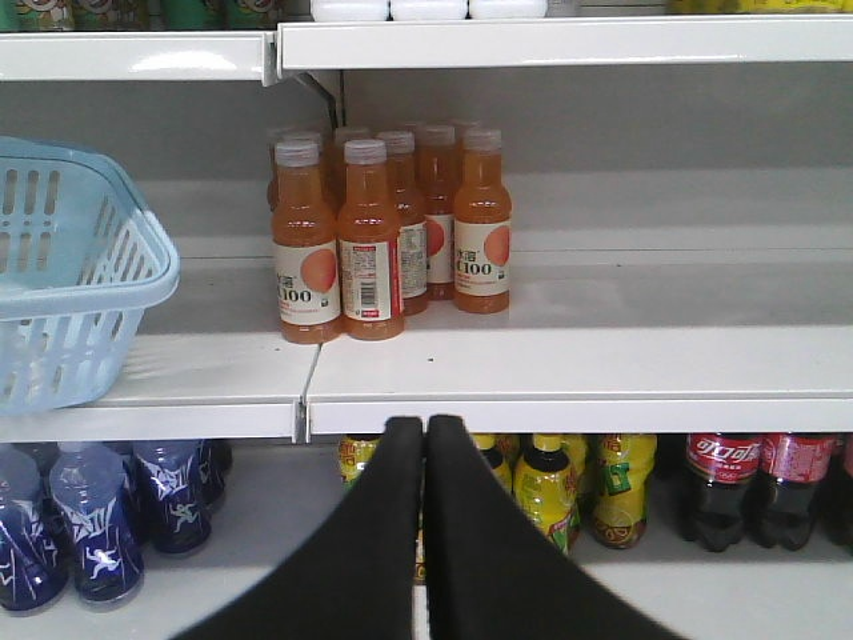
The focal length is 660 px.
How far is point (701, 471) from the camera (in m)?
0.764
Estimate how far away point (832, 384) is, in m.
0.580
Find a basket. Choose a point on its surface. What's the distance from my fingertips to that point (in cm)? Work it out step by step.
Where the fingertips would meet: at (424, 465), depth ≈ 12.0 cm
Basket: at (87, 256), depth ≈ 64.7 cm
Forward = object depth − fingertip depth = 64.7 − 12.0 = 52.7 cm
Right of the fingertips ≈ -32.7 cm
Down from the fingertips ≈ -7.3 cm
Straight-line distance = √(forward² + right² + down²) = √(52.7² + (-32.7)² + (-7.3)²) = 62.4 cm
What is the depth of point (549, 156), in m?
0.844
